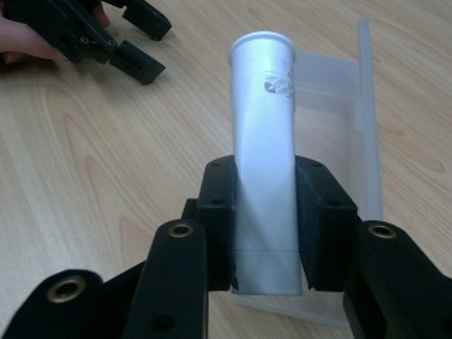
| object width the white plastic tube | 1.9 cm. |
